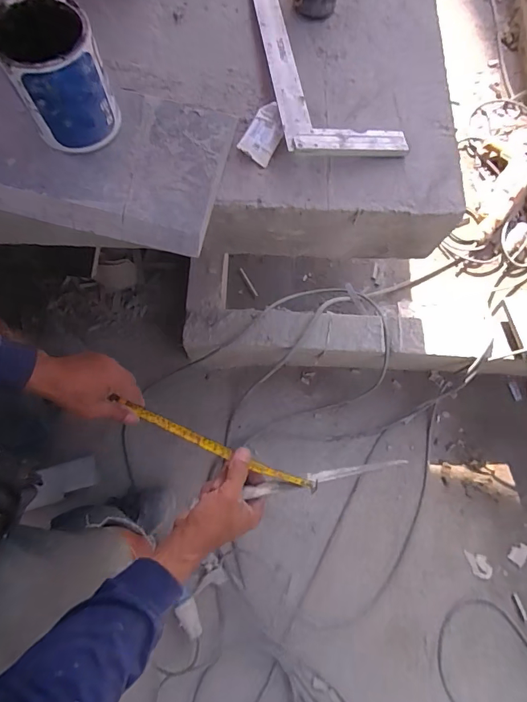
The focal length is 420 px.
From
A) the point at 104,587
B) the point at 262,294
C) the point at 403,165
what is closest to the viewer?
the point at 104,587

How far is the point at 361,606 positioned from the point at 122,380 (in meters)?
0.875

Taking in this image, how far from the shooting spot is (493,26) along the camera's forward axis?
1555 millimetres

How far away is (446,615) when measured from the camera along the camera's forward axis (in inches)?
42.37

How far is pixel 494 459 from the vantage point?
1.181 meters

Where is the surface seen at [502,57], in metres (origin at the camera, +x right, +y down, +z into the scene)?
(0.918, -1.133, 1.538)

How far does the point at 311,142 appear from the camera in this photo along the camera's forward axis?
51.4 centimetres

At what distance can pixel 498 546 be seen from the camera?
1.128m

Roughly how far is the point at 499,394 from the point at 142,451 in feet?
3.361

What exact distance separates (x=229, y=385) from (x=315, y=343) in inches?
10.97

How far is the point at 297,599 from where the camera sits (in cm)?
107.6

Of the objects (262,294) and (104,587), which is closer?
(104,587)

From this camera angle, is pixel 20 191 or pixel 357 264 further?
pixel 357 264

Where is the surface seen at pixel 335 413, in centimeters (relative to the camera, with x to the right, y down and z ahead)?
(20.0, 17.1, 118.0)

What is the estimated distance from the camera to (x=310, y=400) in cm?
118.8

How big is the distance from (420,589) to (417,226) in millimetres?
945

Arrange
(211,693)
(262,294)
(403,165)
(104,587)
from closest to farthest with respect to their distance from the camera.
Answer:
1. (104,587)
2. (403,165)
3. (211,693)
4. (262,294)

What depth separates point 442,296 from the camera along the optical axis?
1.290 metres

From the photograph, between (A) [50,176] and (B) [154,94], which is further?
(B) [154,94]

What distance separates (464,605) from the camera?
107.9 centimetres

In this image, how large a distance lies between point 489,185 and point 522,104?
0.384m

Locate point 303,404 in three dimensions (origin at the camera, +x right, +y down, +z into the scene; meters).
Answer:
(0.114, 0.147, 1.186)

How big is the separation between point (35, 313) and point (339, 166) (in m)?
0.986
